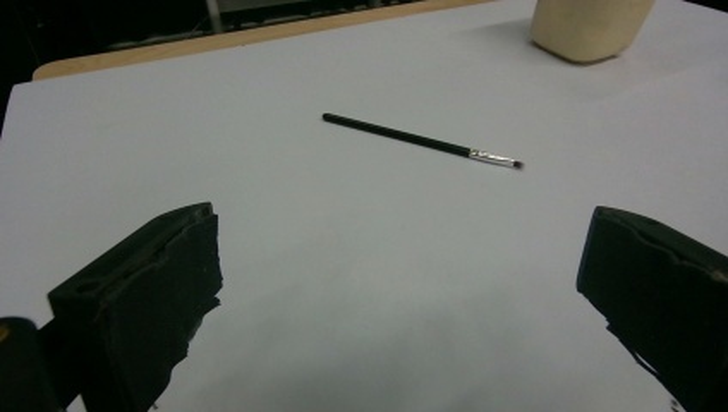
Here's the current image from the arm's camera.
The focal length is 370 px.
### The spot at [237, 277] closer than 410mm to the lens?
yes

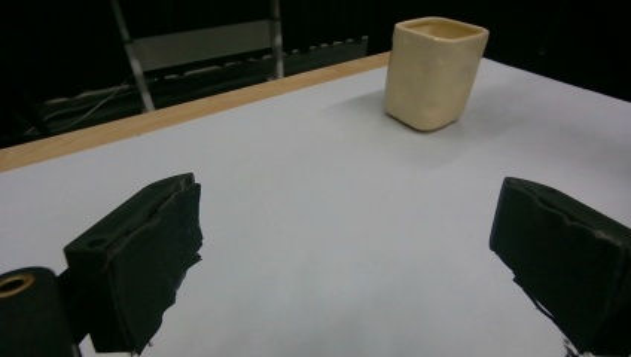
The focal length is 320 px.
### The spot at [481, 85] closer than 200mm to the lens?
no

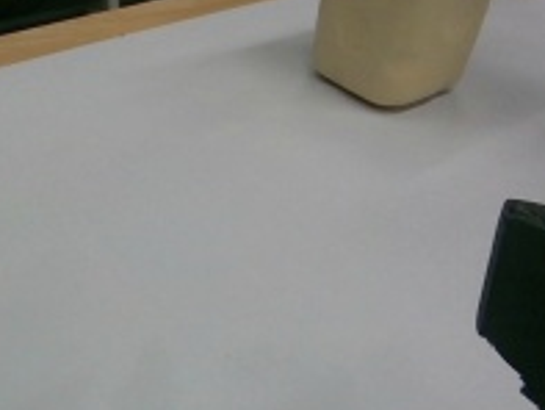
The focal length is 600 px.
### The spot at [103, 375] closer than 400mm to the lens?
yes

